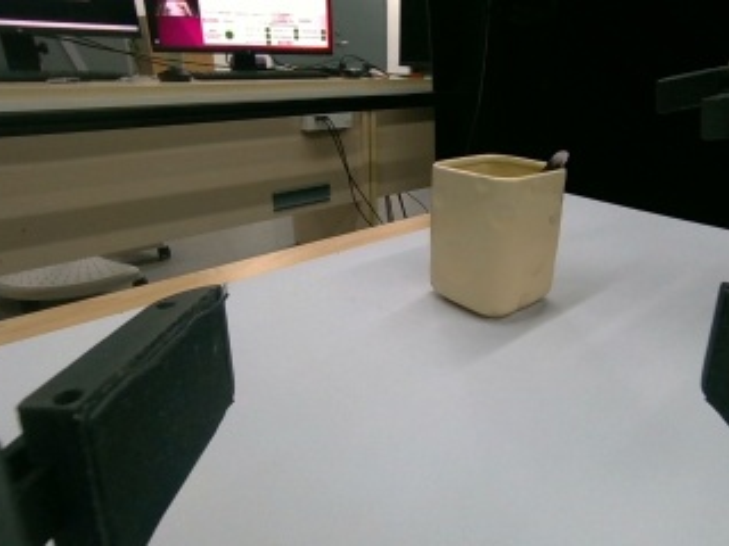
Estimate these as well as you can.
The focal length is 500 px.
Q: Before I do anything, I need to know how wide the cup at pixel (497, 235) is. Answer in cm. Roughly is fine. Tell me briefly.
A: The cup at pixel (497, 235) measures 10 cm across.
Q: Camera-wise, the monitor at pixel (240, 26) or the cup at pixel (497, 235), which is closer? Answer in a sentence.
A: Of the monitor at pixel (240, 26) and the cup at pixel (497, 235), nearest the camera position is the cup.
